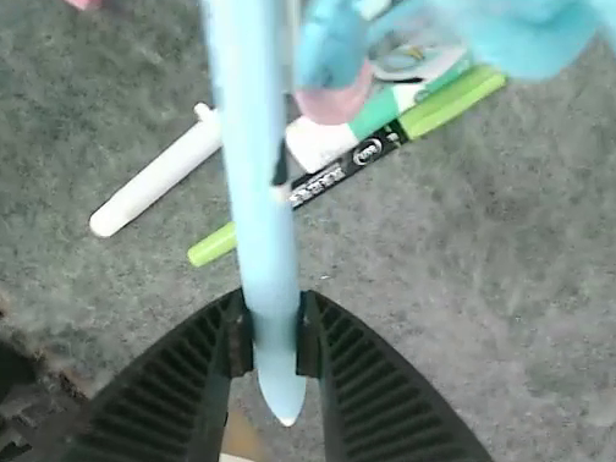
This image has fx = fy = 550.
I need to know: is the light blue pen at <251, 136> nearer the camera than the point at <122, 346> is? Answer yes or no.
Yes.

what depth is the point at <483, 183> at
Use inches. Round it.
9 in.

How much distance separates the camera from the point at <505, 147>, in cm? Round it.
21 cm.

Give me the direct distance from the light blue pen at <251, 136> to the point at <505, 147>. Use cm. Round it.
14 cm.

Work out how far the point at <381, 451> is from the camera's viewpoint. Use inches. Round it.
3 in.

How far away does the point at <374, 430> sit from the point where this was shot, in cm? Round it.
9 cm.

